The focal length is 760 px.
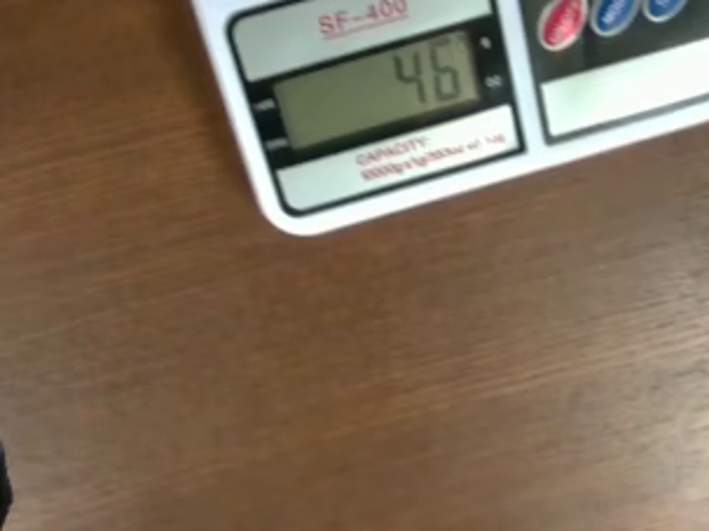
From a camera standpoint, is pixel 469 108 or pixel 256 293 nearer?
pixel 469 108

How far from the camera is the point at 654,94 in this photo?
0.20 m

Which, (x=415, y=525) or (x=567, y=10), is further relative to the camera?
(x=415, y=525)

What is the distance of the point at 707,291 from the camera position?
235mm

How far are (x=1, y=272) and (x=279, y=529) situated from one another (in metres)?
0.12

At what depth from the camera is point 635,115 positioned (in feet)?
0.67

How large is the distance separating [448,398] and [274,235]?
7.5cm

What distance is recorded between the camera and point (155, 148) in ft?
0.70

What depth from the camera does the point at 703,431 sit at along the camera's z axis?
0.25 meters

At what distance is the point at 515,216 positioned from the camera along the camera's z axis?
0.738 ft

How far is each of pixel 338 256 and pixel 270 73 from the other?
60mm

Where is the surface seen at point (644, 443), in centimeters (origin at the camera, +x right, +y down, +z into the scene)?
(9.5, 5.8, 24.8)

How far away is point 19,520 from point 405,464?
121 mm

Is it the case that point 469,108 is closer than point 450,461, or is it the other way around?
point 469,108

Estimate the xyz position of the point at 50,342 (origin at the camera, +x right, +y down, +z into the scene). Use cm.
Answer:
(-9.0, 2.2, 22.8)

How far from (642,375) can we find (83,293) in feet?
0.57

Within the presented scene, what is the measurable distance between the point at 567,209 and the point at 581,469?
0.09 metres

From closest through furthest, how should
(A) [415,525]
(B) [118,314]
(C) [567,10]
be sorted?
1. (C) [567,10]
2. (B) [118,314]
3. (A) [415,525]

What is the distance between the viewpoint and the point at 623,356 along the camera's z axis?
0.785ft

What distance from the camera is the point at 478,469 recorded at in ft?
0.81

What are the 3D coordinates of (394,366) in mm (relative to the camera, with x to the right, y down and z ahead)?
(12, 31, 236)

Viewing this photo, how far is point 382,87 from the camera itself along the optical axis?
0.638 ft

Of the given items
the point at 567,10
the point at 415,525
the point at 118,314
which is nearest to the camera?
the point at 567,10
